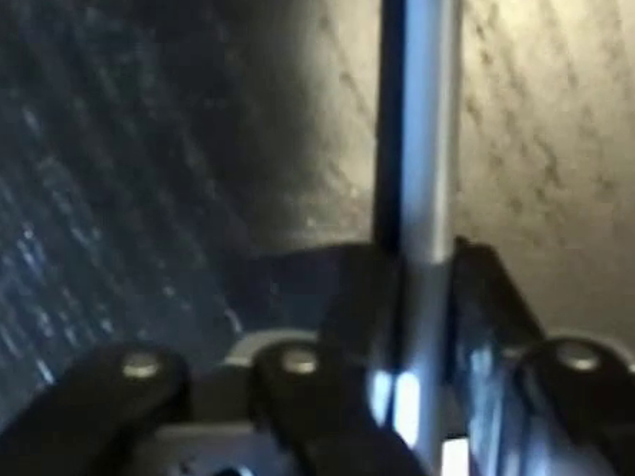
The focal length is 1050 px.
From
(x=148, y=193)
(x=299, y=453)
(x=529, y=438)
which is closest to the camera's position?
(x=299, y=453)

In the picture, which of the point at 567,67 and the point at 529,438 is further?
the point at 567,67

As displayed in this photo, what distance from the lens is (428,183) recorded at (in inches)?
6.35

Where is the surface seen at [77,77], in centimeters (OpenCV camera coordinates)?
(-3.5, -2.3, 15.0)

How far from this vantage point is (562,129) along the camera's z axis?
0.17 metres

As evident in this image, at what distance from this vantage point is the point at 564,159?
17.5 centimetres

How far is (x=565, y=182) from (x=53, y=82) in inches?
3.33

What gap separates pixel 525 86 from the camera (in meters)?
0.17

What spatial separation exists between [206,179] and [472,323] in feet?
0.15

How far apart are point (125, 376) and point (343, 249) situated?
5.5cm

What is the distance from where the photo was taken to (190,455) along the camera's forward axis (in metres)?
0.12

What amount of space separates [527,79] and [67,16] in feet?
0.24

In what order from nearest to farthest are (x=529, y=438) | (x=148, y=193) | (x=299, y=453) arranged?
(x=299, y=453) → (x=529, y=438) → (x=148, y=193)

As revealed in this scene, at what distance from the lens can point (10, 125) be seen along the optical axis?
149 mm

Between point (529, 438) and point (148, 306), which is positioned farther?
point (148, 306)

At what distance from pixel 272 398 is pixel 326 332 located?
0.87 inches

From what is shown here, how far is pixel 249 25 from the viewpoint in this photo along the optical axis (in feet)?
0.51

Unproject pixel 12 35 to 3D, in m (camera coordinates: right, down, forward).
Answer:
(-0.044, -0.029, 0.146)

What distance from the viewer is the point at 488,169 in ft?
0.57

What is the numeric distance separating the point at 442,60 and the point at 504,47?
0.02m

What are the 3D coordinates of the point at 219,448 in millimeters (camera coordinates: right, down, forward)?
(-11, 23, 117)

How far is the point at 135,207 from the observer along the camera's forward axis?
6.19 inches

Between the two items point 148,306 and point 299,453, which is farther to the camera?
point 148,306
